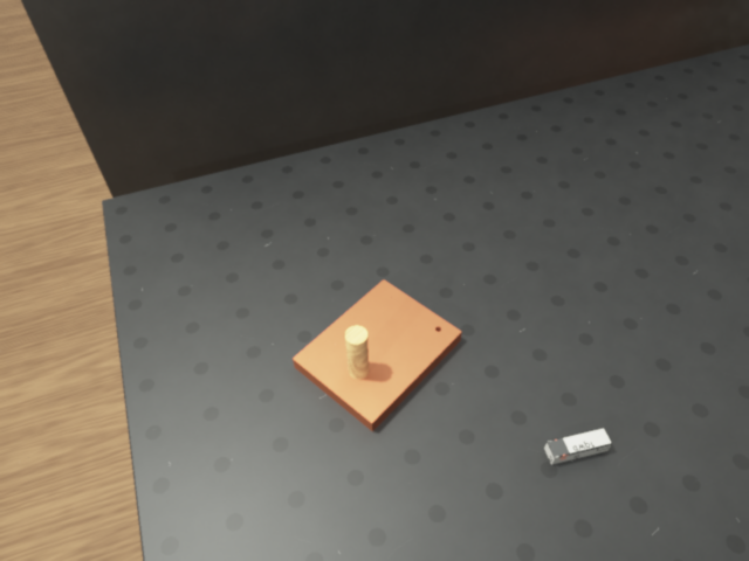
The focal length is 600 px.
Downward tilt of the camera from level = 50°
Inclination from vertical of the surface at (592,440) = 90°
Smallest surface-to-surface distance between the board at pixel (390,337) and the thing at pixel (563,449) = 5.3 in
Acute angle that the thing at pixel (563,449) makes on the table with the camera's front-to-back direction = 78°
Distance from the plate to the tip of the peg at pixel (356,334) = 2.5 in
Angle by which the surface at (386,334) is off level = 0°
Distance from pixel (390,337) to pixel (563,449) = 8.1 in
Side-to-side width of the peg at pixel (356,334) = 0.8 in
